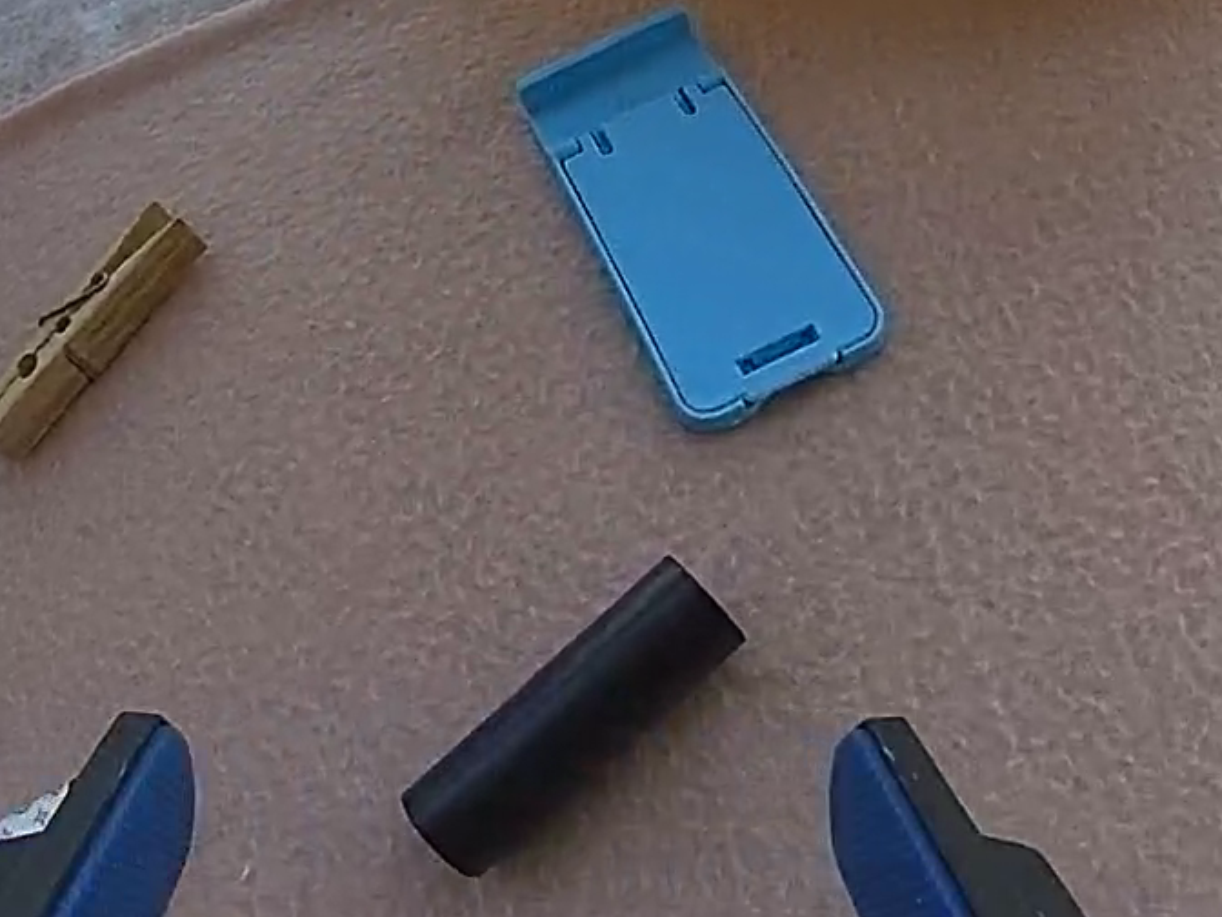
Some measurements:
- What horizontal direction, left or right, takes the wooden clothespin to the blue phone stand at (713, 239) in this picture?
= right
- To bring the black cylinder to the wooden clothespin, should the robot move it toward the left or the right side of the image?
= left
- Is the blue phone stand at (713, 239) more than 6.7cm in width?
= Nope
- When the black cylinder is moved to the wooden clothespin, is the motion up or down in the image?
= up
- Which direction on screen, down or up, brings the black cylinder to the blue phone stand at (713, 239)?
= up
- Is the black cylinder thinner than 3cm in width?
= Yep
